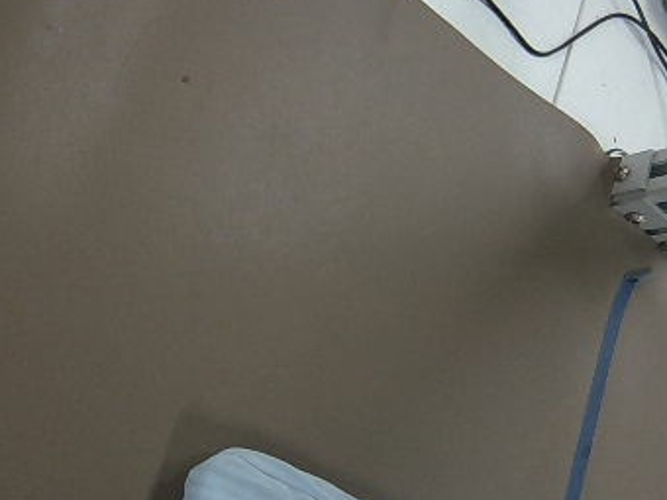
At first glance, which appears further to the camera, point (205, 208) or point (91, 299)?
point (205, 208)

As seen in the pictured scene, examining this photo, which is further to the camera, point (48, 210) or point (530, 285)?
point (530, 285)

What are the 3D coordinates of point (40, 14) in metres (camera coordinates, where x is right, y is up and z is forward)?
(-0.113, 0.091, 0.343)

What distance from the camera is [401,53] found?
0.45m

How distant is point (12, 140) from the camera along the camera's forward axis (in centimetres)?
33.0

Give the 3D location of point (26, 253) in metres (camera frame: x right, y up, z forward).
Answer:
(-0.112, -0.001, 0.327)

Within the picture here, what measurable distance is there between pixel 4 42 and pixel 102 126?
48 millimetres

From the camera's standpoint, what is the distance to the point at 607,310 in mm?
515

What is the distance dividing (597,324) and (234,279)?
0.23 meters

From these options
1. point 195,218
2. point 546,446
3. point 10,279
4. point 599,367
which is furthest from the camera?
point 599,367

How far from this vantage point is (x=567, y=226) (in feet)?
1.66

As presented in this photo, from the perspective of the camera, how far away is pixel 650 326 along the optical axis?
1.754 ft

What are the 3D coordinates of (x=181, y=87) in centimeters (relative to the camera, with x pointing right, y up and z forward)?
(-6.3, 6.8, 37.6)

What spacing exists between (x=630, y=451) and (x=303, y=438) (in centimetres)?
21.3

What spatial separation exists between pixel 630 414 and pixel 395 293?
17.2 cm

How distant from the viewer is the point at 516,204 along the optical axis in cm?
48.5

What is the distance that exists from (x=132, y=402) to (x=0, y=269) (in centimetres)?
7.1

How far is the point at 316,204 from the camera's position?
16.10 inches

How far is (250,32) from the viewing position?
401 mm

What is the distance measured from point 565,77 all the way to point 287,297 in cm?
38.6

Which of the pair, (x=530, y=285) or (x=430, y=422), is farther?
(x=530, y=285)

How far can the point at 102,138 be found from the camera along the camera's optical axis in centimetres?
35.2

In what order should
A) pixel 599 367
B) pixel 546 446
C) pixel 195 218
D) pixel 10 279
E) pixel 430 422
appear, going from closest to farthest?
1. pixel 10 279
2. pixel 195 218
3. pixel 430 422
4. pixel 546 446
5. pixel 599 367
